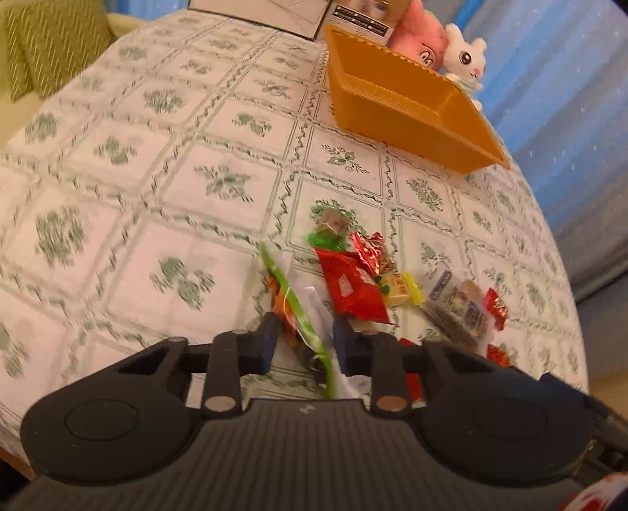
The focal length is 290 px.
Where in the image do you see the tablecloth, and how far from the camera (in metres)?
(118, 196), 0.182 metres

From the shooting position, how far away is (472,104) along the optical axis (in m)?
0.393

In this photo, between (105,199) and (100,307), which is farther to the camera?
(105,199)

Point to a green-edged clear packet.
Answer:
[300,311]

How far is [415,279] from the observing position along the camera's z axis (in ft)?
0.786

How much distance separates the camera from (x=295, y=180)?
250 mm

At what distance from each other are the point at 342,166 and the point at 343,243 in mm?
99

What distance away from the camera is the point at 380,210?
0.884 ft

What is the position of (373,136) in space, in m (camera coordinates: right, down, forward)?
(0.080, -0.132, 0.324)

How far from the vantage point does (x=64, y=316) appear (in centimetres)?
12.9

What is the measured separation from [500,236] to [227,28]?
1.776 ft

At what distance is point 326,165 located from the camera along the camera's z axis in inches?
10.84

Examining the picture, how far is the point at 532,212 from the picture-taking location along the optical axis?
434 mm

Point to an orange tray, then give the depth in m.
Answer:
(396, 106), 0.263 m

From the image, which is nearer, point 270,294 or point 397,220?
point 270,294

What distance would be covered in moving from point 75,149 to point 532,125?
110.5cm

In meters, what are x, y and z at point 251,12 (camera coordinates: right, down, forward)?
(-0.105, -0.451, 0.421)

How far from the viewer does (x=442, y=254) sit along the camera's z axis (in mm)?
270

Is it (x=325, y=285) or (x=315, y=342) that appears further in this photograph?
(x=325, y=285)
